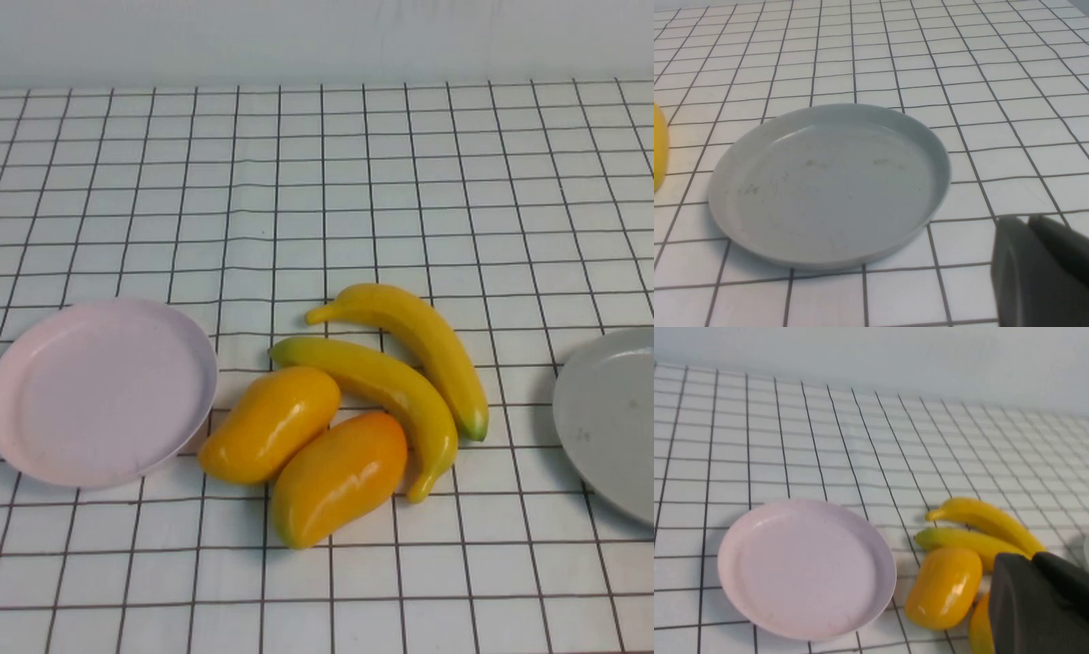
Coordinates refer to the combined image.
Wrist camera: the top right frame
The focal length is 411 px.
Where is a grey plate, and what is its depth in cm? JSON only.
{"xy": [827, 179], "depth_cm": 34.1}
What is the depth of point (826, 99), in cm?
44.5
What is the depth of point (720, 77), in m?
0.496
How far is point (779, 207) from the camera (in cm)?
32.0
